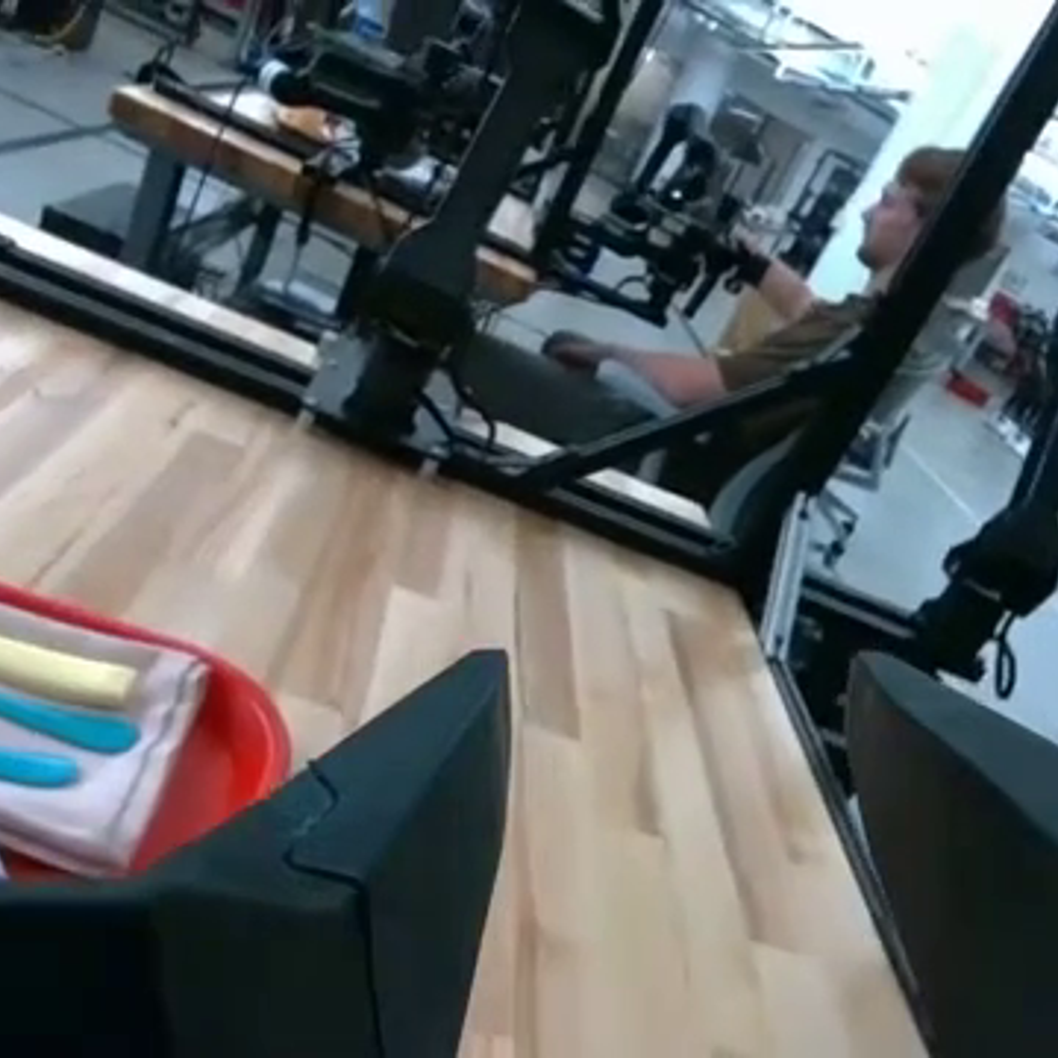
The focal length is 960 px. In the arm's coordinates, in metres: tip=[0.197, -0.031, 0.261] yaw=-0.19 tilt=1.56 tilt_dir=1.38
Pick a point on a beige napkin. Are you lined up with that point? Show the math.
Beige napkin: at (74, 827)
Where the gripper would land, going straight down: below the image
Error right in the image ≈ -0.117 m
Error up in the image ≈ 0.194 m
Image right, in the arm's axes = (cos(yaw), sin(yaw)) = (cos(-0.19), sin(-0.19)) = (0.982, -0.189)
Image up, in the arm's axes = (-sin(yaw), cos(yaw)) = (0.189, 0.982)
Move = error right × image right + error up × image up = -0.117 × (0.982, -0.189) + 0.194 × (0.189, 0.982) = (-0.078, 0.213) m
New position = tip + move = (0.197, -0.031) + (-0.078, 0.213) = (0.119, 0.182) m
Length of the move = √((-0.078)² + 0.213²) = 0.227 m
Lined up (within 0.02 m)? 0.227 ≥ 0.02, so no
